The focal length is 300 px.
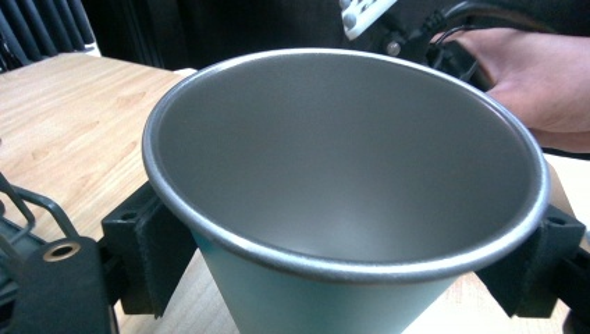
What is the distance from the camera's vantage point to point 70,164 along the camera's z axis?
0.245 meters

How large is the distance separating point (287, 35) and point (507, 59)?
1.040m

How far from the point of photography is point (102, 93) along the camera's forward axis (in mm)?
340

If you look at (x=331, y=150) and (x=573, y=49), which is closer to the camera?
(x=331, y=150)

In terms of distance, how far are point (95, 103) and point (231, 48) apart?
40.25 inches

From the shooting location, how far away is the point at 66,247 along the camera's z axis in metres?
0.063

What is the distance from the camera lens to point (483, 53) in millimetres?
179

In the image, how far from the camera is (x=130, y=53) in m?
1.196

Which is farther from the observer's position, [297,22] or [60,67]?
[297,22]

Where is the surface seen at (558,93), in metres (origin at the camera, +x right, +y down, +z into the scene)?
(0.130, -0.036, 0.148)

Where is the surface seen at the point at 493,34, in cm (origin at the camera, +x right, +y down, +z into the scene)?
(11.9, -8.0, 18.0)

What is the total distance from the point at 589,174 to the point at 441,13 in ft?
0.774

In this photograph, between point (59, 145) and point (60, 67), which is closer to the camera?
point (59, 145)

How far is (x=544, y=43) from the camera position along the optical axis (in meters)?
0.161

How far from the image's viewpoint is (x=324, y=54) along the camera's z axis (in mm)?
100

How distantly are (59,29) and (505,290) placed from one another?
2416 mm

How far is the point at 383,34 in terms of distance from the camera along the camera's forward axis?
0.521ft
